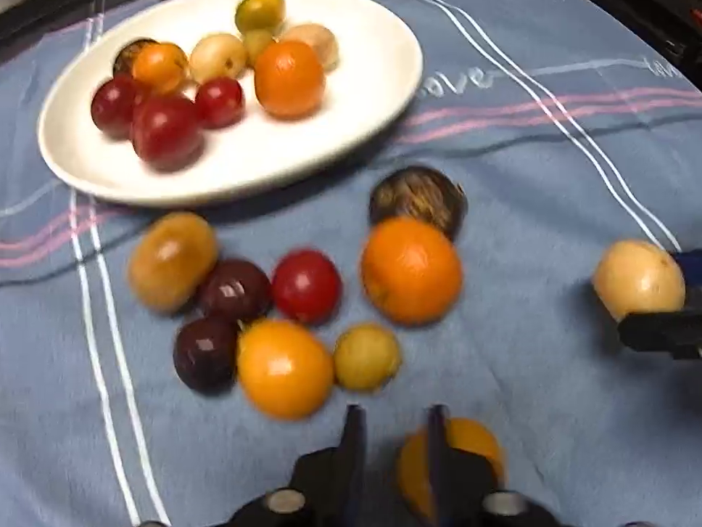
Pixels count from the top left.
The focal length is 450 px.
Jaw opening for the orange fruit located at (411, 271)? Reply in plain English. I'd estimate 4.2 centimetres.
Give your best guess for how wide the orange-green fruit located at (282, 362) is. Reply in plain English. Just about 3.6 centimetres.
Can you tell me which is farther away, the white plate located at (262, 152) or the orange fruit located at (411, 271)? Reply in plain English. It would be the white plate.
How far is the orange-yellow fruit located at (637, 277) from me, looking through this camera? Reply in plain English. It's roughly 15.8 centimetres from the lens.
